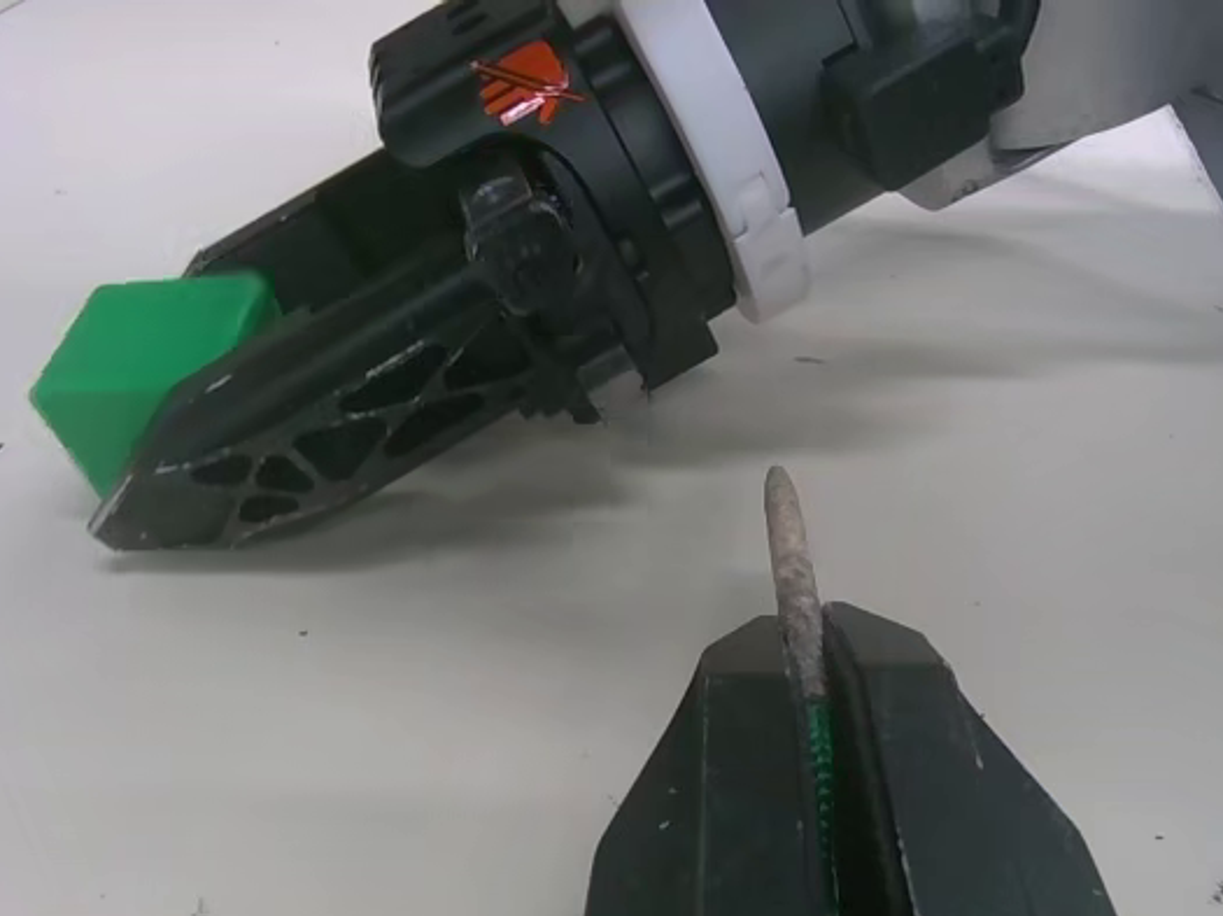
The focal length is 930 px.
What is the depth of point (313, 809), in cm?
12.1
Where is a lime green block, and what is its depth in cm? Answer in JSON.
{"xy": [140, 336], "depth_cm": 14.1}
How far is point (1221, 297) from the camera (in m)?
0.21
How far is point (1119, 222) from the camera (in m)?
0.23
